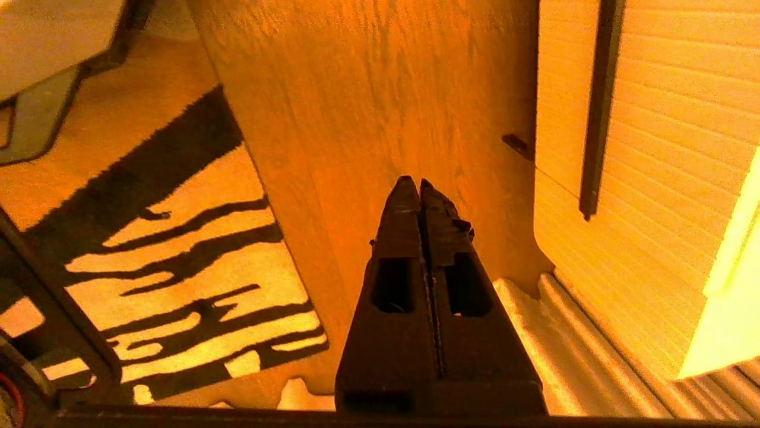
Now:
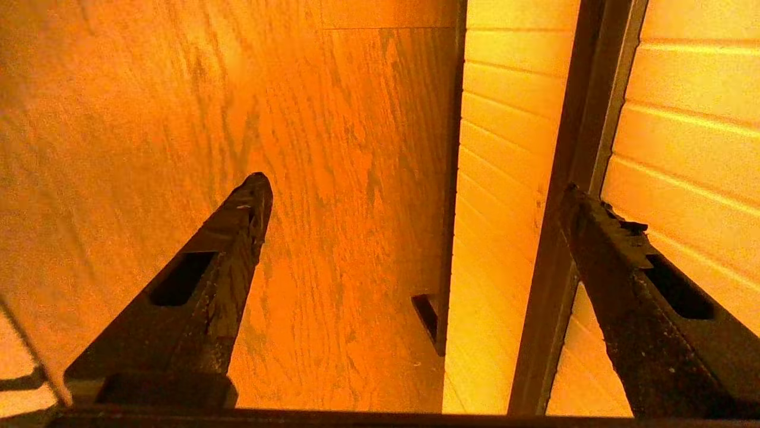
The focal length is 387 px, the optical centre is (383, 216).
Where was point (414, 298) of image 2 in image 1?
[504, 136]
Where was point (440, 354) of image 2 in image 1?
[531, 157]
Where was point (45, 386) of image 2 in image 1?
[268, 209]
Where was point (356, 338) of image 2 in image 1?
[462, 171]
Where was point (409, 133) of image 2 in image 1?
out of view
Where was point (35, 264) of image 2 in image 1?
[264, 117]
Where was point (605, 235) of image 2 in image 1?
on the gripper
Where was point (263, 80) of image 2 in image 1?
out of view
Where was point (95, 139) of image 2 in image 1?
[299, 24]
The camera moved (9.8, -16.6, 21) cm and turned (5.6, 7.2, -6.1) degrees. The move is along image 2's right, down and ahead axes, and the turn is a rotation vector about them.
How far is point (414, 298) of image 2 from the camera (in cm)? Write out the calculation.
Same point in image 1: (504, 136)
Lens distortion: small
Corrected for the turn = (504, 136) rotated by (-5.6, -7.2, 6.1) degrees = (457, 187)
Shift in y = 187 - 298 = -111 px
Pixels from centre = 187 - 216 = -29 px
Depth = (focal length · move down - pixels from centre · move ahead) / shift = (387 · (-16.6) - (-29) · 21) / (-111) = (-6424.2 - (-609)) / (-111) = -5815.2 / (-111) = 52.4 cm
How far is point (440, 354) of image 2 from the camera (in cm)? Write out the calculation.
Same point in image 1: (531, 157)
Lens distortion: small
Corrected for the turn = (531, 157) rotated by (-5.6, -7.2, 6.1) degrees = (480, 210)
Shift in y = 210 - 354 = -144 px
Pixels from centre = 210 - 216 = -6 px
Depth = (focal length · move down - pixels from centre · move ahead) / shift = (387 · (-16.6) - (-6) · 21) / (-144) = (-6424.2 - (-126)) / (-144) = -6298.2 / (-144) = 43.7 cm
